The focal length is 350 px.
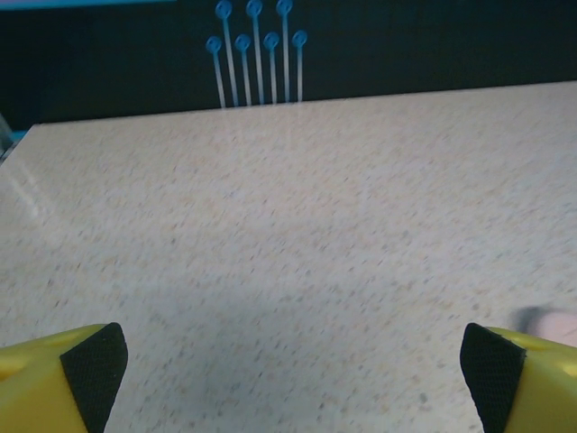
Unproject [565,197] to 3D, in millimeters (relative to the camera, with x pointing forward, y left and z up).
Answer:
(349, -278, 19)

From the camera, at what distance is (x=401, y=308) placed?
0.868 feet

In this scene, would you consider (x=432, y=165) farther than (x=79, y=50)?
No

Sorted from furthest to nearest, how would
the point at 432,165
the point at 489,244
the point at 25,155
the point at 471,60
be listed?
the point at 471,60
the point at 25,155
the point at 432,165
the point at 489,244

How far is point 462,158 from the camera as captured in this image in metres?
0.399

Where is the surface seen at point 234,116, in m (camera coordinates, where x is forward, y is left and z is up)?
(0.482, 0.074, 0.136)

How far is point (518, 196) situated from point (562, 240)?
61 mm

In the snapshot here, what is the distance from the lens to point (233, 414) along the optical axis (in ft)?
0.707

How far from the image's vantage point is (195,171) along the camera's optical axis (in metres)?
0.395

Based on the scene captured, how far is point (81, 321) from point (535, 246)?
38.0 cm

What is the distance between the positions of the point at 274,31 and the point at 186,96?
0.149m

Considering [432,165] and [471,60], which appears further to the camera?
[471,60]

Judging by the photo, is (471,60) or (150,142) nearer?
(150,142)

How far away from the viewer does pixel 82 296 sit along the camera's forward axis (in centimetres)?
28.1

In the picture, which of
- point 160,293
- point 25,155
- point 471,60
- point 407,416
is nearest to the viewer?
point 407,416

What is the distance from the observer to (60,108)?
0.479m

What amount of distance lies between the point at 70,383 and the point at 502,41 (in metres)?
0.602

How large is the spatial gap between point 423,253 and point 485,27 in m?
0.362

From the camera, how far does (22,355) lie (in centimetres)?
7.1

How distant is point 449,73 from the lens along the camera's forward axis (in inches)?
19.94

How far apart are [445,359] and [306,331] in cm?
9.7

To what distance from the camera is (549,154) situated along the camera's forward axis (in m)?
0.400

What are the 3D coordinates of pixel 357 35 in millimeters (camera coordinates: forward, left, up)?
(457, -91, 236)
